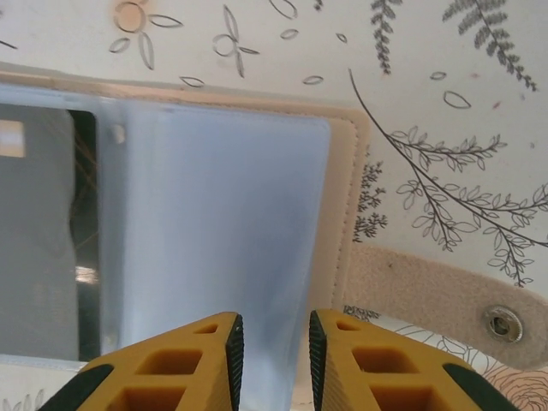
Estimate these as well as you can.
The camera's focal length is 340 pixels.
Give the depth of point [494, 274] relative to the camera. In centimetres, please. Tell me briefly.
The range from the camera to point [494, 274] is 11.0 cm.
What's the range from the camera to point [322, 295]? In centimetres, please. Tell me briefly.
From the viewpoint of this photo, point [322, 295] is 11.6 cm away.
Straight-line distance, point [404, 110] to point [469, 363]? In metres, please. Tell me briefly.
The direct distance between point [404, 110] and point [469, 363] works out to 0.089 m.
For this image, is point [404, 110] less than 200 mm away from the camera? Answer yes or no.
yes
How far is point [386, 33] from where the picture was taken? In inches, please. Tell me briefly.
The depth of point [386, 33] is 4.0 in.
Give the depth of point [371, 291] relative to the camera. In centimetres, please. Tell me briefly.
The distance between the lens and point [371, 291] is 11.4 cm.
